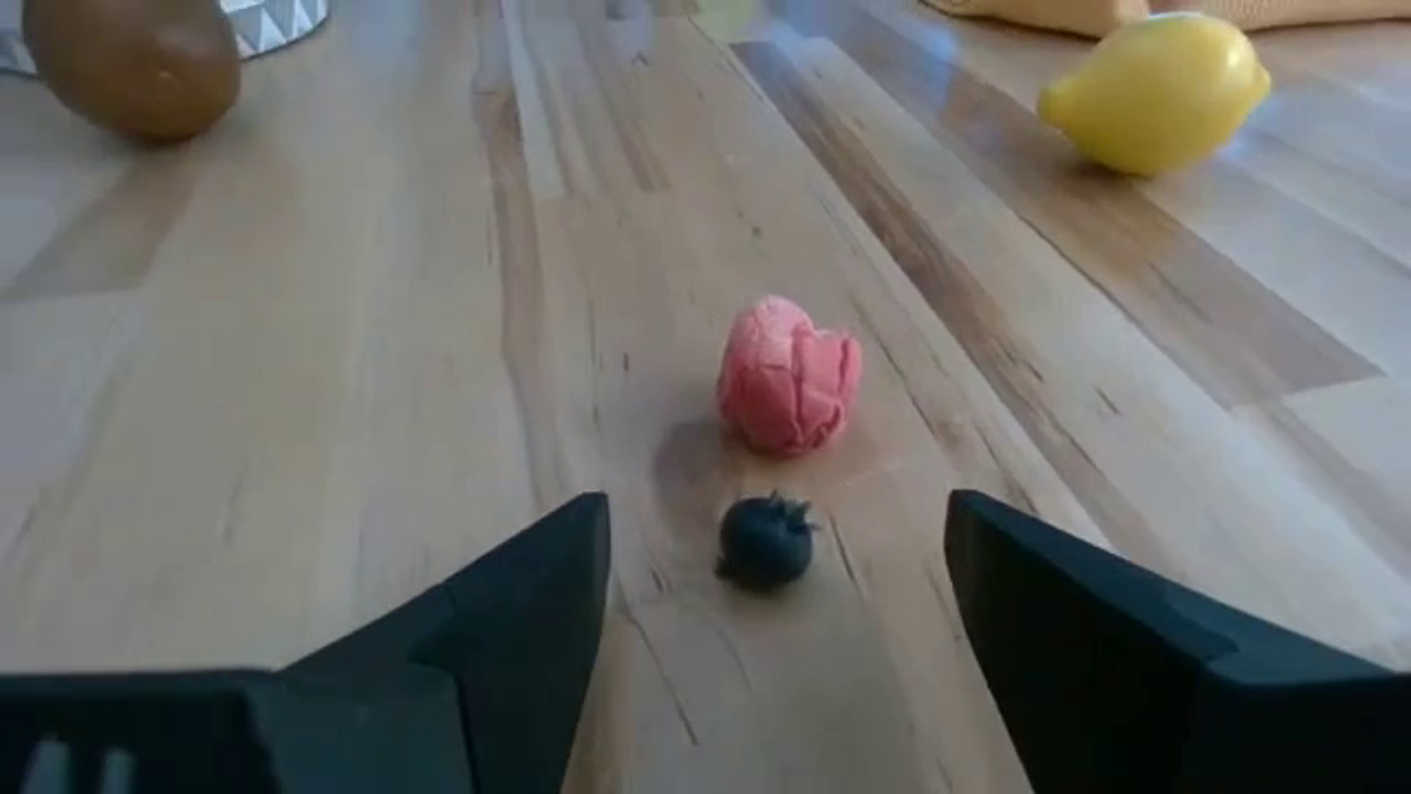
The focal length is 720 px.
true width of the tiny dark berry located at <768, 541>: 1.5 centimeters
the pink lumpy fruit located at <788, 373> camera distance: 12.7 centimeters
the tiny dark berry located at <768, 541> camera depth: 11.6 centimeters
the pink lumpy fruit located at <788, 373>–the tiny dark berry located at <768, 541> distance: 3.0 centimeters
